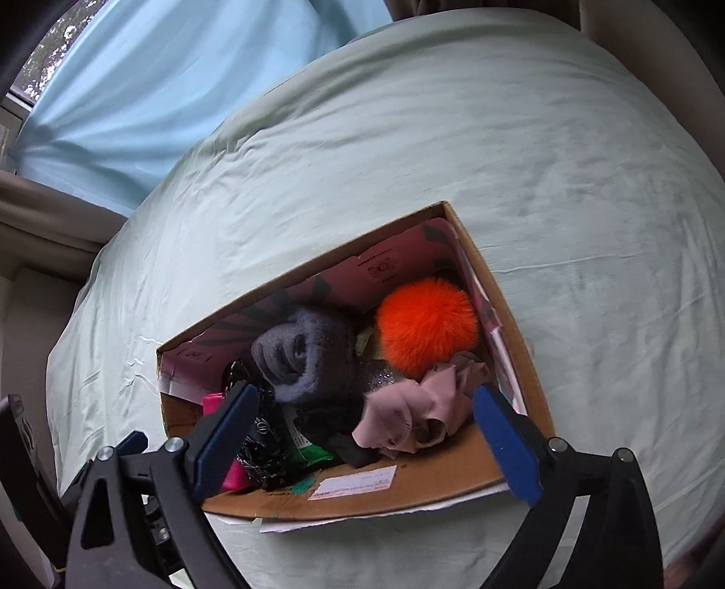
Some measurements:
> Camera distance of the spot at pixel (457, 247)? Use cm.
15.9
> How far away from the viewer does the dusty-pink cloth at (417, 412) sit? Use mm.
159
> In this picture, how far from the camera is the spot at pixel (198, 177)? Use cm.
44.5
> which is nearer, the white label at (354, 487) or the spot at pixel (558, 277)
white label at (354, 487)
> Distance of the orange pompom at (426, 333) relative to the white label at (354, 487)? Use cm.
11.7
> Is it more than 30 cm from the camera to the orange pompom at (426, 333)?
no
